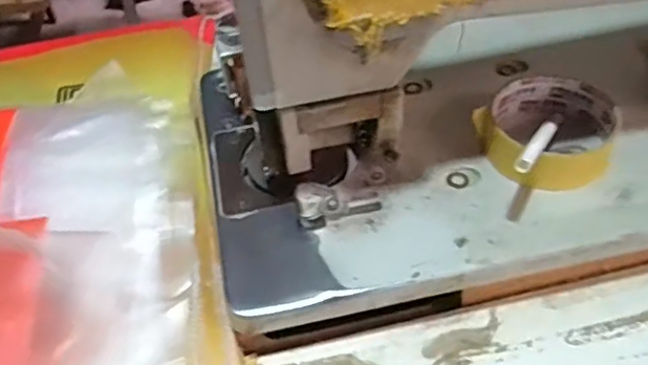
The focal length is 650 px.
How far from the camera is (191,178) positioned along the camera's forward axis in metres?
0.444

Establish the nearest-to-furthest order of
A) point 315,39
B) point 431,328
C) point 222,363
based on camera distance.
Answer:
1. point 315,39
2. point 222,363
3. point 431,328

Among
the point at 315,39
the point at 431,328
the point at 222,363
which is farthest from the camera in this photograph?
the point at 431,328

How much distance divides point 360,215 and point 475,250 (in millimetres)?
72

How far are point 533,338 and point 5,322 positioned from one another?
29.7 cm

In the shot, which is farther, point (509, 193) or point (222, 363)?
point (509, 193)

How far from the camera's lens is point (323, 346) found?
0.401m

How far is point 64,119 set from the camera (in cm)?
47.3

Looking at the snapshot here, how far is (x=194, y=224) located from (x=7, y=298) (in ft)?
0.401

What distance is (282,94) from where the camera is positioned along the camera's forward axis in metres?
0.343

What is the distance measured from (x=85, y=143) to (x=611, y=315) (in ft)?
1.195

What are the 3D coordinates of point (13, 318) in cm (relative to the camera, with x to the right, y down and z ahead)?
(-15.8, 6.9, 33.1)

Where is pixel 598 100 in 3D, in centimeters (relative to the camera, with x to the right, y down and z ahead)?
(18.0, -5.4, 42.8)

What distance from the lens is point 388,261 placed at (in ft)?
1.245

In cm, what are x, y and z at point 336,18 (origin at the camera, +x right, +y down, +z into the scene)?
(0.5, -7.4, 29.6)

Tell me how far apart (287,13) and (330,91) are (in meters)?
0.058

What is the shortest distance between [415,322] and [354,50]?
18.0cm

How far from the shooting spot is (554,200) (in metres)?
0.401

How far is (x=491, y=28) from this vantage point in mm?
533

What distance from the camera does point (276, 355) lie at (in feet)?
1.307

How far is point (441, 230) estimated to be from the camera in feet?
1.286

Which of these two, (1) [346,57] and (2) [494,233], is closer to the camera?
(1) [346,57]
